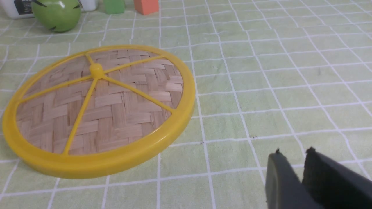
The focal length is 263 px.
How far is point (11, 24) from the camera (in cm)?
50.8
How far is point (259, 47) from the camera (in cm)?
40.9
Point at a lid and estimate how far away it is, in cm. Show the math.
Pixel: (99, 107)
Edges: (5, 136), (194, 87)
Apparent span = √((194 - 5)² + (136 - 87)²) = 195 px
Physical span ≈ 21.1 cm
Distance from the camera = focal length × physical span / apparent span = 263 × 21.1 / 195 = 28.5 cm
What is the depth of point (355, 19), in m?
0.47
